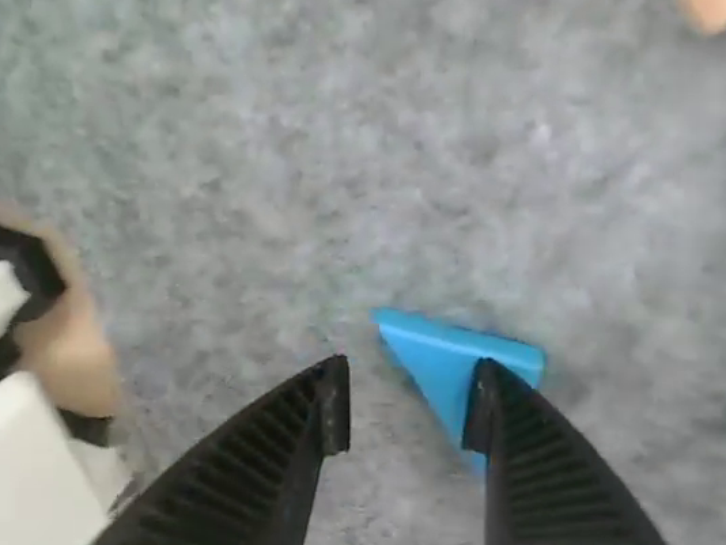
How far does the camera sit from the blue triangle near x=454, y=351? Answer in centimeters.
12.3 centimeters.
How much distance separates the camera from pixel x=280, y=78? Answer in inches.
4.3 inches.
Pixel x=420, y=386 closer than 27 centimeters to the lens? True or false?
True.
